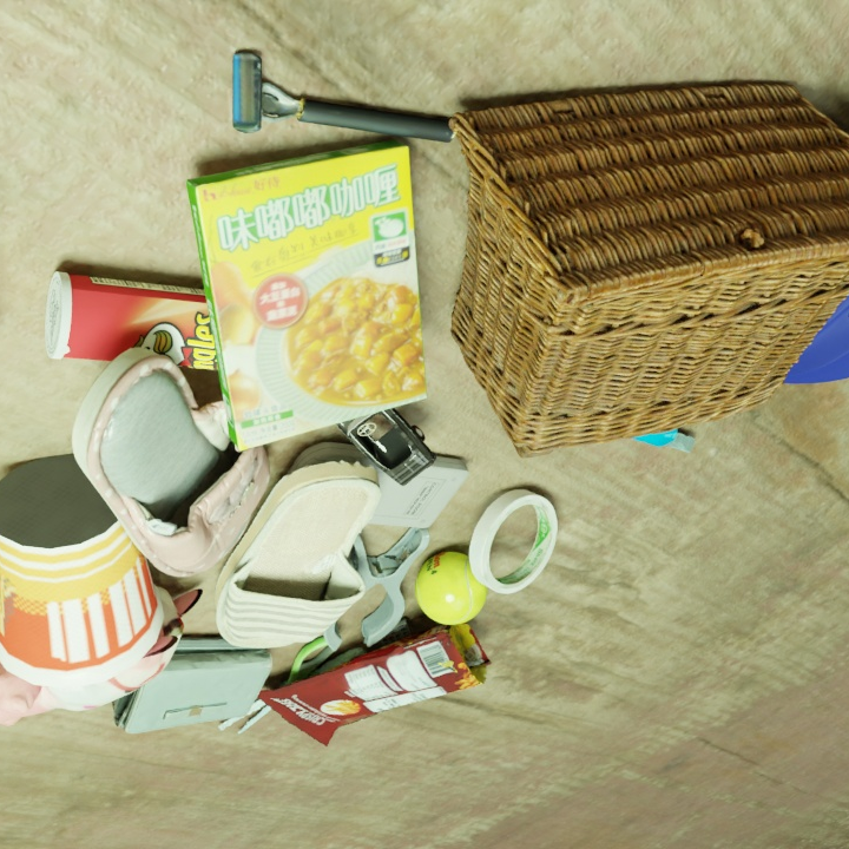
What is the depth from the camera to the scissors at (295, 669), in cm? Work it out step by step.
Edges: (218, 727), (337, 647)
True span across the view ≈ 14.2 cm
Apparent span = √((337 − 218)² + (727 − 647)²) = 143 px
Focal length ≈ 1080 px
Distance from the camera = focal length × true span / apparent span = 1080 × 14.2 / 143 = 107.2 cm
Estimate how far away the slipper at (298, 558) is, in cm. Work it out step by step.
Edges: (358, 453), (235, 647)
True span across the view ≈ 18.6 cm
Apparent span = √((358 − 235)² + (647 − 453)²) = 230 px
Distance from the camera = focal length × true span / apparent span = 1080 × 18.6 / 230 = 87.3 cm
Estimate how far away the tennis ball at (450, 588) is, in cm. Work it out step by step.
Edges: (450, 550), (450, 625)
True span across the view ≈ 6.8 cm
Apparent span = 625 − 550 = 75 px
Distance from the camera = focal length × true span / apparent span = 1080 × 6.8 / 75 = 97.9 cm
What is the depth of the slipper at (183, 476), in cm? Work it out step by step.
Edges: (93, 382), (239, 538)
True span across the view ≈ 14.2 cm
Apparent span = √((239 − 93)² + (538 − 382)²) = 214 px
Distance from the camera = focal length × true span / apparent span = 1080 × 14.2 / 214 = 71.7 cm
